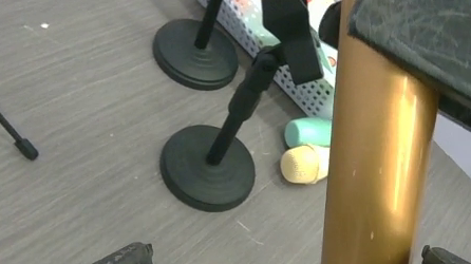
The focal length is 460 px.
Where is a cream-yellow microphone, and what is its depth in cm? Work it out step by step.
Pixel: (304, 159)
Endpoints: (304, 145), (304, 183)
Size in the image = 183 − 145 = 38 px
True size ≈ 4.5 cm
Distance = focal length × true size ÷ size in the image = 460 × 4.5 ÷ 38 = 54.5 cm
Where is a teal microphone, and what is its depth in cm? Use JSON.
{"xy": [307, 130], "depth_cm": 57.1}
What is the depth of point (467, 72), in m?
0.125
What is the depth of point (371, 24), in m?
0.119
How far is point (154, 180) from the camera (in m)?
0.493
